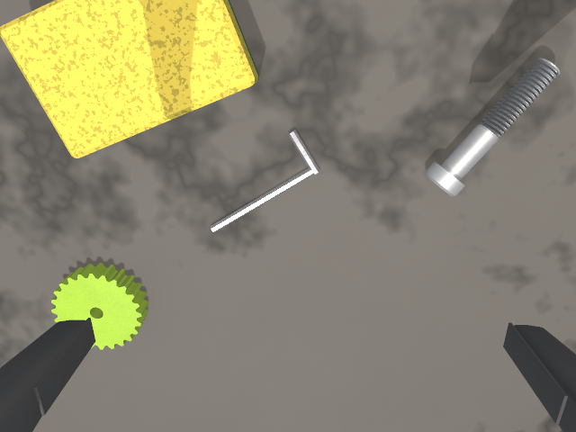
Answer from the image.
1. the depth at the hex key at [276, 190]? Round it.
Somewhere near 21 centimeters.
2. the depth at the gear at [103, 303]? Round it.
Somewhere near 23 centimeters.
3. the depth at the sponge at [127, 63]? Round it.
Somewhere near 17 centimeters.
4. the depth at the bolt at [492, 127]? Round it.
Somewhere near 19 centimeters.
